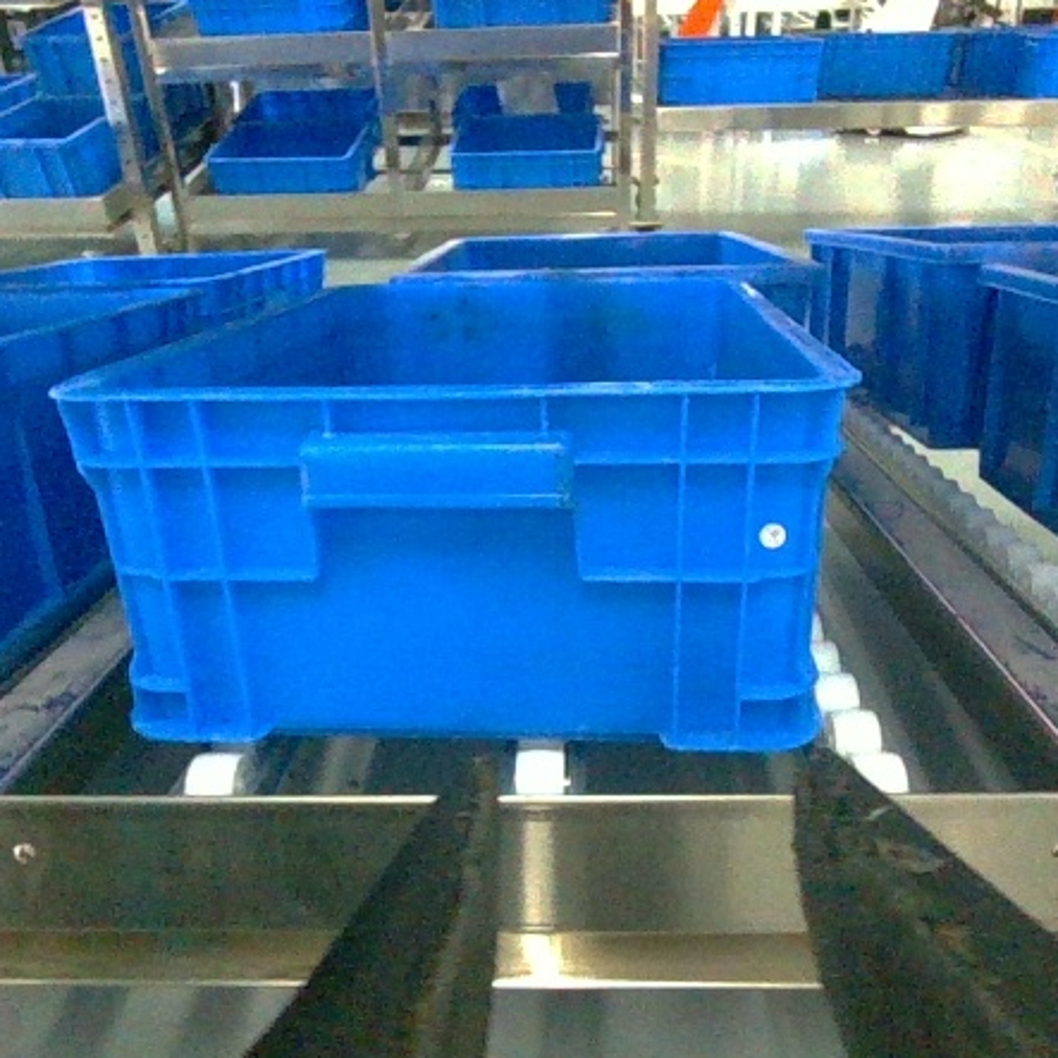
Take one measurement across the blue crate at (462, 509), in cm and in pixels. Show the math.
Physical size ≈ 29.0 cm
Edge pixels: (102, 504), (820, 515)
Size in the image = √((820 − 102)² + (515 − 504)²) = 718 px
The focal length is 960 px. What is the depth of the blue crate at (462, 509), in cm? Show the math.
Distance = focal length × physical size / size in the image = 960 × 29.0 / 718 = 38.8 cm
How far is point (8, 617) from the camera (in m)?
0.513
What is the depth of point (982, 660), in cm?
46.9
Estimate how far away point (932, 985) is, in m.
0.067
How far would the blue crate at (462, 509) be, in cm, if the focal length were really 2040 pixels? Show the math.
Distance = focal length × physical size / size in the image = 2040 × 29.0 / 718 = 82.4 cm
